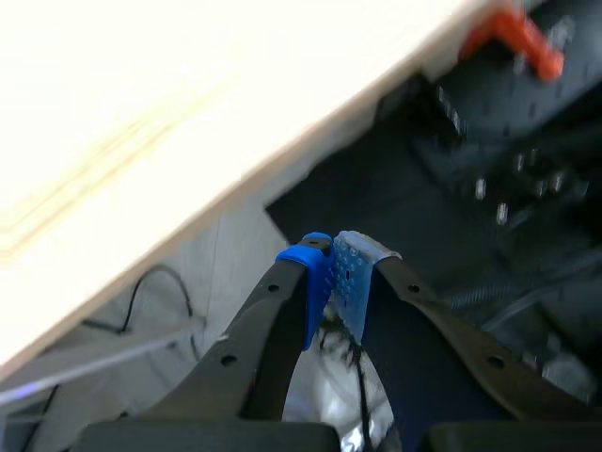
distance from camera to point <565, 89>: 345 mm
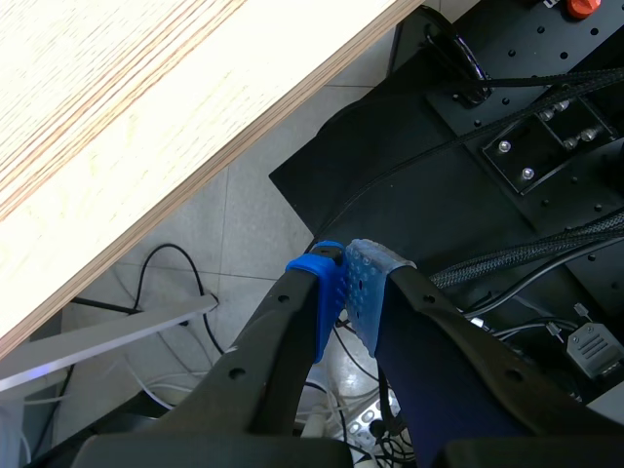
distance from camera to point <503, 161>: 329 mm
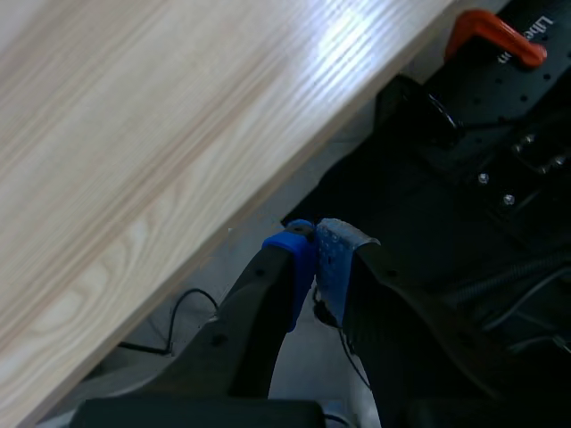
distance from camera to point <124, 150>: 197 mm
